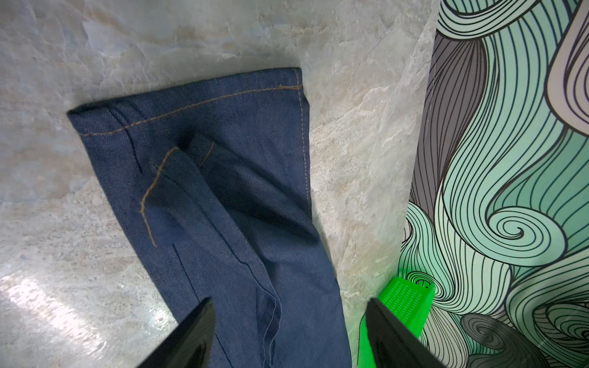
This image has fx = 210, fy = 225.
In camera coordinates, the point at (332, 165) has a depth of 26.9 cm.
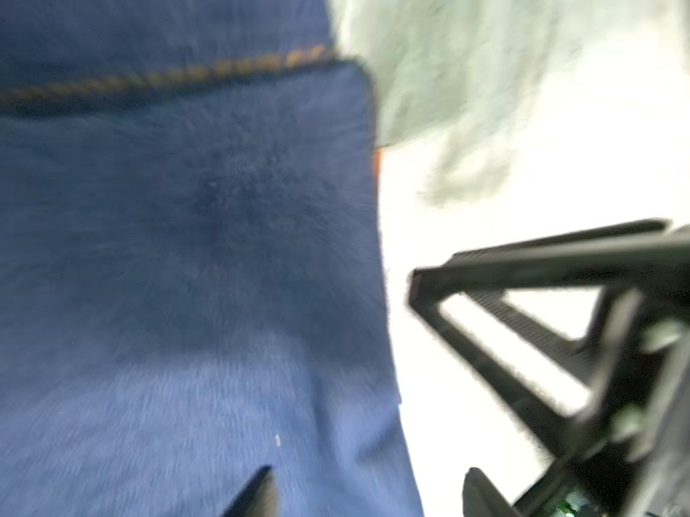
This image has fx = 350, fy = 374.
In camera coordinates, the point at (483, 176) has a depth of 19.4 cm.
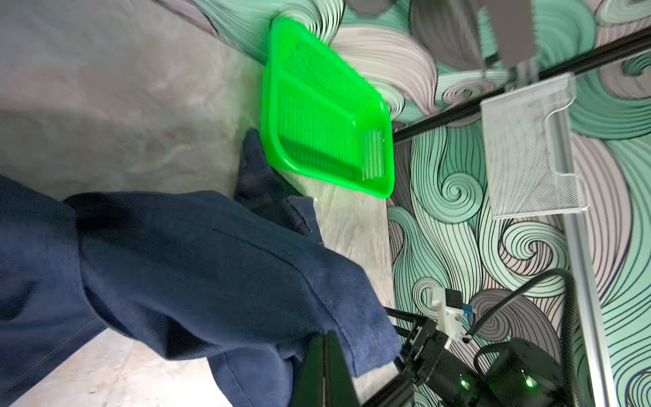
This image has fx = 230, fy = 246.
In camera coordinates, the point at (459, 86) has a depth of 60.9 cm.
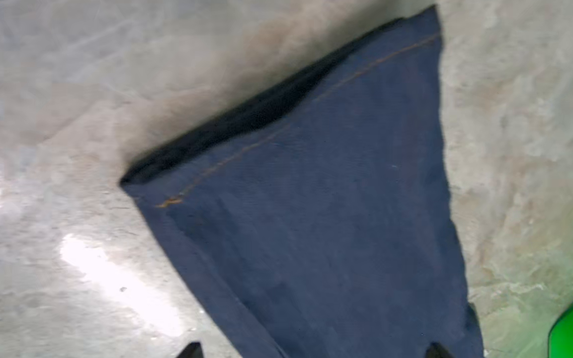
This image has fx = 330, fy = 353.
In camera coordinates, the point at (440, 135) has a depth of 21.5 cm.
